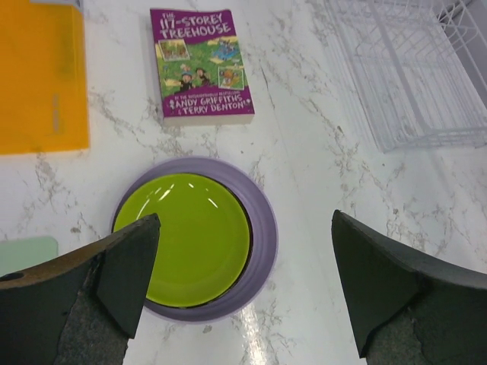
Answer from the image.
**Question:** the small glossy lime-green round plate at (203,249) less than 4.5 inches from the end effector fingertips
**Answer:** No.

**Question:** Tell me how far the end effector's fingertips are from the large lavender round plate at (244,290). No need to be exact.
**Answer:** That's about 9 inches.

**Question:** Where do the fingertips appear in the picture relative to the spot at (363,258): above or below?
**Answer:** The fingertips appear above the spot at (363,258) in the picture.

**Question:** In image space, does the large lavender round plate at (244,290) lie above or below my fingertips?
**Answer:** The large lavender round plate at (244,290) appears below the fingertips in the image.

